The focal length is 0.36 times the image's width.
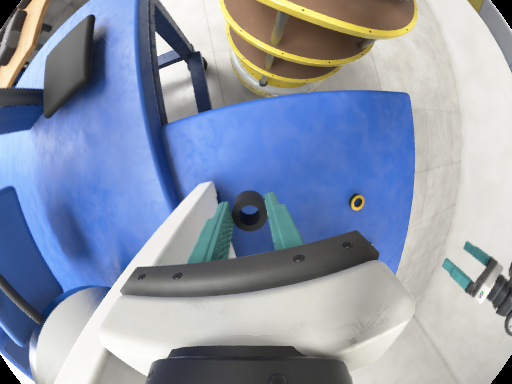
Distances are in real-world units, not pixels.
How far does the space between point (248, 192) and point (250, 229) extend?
39mm

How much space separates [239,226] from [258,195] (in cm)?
3.8

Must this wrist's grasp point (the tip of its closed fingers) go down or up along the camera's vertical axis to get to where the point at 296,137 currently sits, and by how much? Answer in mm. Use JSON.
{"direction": "up", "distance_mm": 134}

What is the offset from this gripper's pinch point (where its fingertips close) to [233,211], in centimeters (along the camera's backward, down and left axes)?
(0.7, 0.3, 1.5)

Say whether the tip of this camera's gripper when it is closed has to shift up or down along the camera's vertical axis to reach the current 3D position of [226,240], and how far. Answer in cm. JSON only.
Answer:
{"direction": "down", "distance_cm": 2.1}

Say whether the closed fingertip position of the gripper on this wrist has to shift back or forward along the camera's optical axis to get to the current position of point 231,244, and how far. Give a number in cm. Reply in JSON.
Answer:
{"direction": "forward", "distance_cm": 23.2}

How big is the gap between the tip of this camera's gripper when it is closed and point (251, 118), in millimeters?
244

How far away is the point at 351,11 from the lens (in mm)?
199

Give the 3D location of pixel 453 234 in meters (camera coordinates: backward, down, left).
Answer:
(-1.443, 0.605, -2.810)

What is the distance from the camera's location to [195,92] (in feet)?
2.606

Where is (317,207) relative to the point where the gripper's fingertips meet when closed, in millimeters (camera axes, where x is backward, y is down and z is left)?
(-243, 21, -158)

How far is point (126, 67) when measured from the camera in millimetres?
260

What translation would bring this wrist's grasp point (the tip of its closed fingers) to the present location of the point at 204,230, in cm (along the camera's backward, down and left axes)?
(5.7, 1.2, 3.0)

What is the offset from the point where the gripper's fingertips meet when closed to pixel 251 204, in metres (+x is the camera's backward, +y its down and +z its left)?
(0.008, -0.004, -0.003)

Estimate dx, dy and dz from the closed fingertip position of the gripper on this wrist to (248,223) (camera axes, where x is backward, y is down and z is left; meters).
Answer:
(-0.002, 0.016, 0.000)

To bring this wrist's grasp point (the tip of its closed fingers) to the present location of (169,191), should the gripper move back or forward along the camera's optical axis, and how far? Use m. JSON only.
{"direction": "forward", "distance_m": 0.181}

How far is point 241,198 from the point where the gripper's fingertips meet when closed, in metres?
0.013

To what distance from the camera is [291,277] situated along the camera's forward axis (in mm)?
57

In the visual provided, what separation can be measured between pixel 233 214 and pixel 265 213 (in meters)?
0.032

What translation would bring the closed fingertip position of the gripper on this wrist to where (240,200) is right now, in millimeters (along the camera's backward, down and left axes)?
(8, -8, 7)
